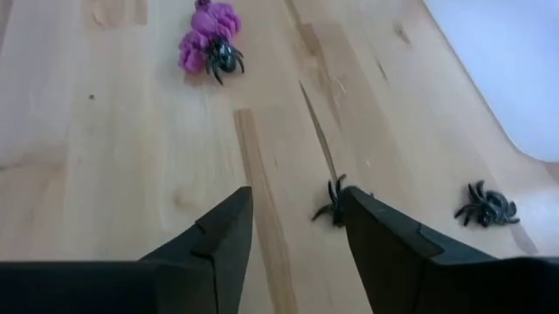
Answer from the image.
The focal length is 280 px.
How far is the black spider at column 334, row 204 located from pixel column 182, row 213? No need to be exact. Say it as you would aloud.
seventy-three millimetres
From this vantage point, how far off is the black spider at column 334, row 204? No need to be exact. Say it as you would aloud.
one hundred forty millimetres
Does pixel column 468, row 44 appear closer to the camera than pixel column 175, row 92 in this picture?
no
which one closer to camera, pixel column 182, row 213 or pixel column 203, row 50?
pixel column 182, row 213
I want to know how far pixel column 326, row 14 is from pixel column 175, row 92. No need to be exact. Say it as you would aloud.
one hundred twenty-two millimetres
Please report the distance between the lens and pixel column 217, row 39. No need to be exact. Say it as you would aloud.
one hundred sixty-nine millimetres
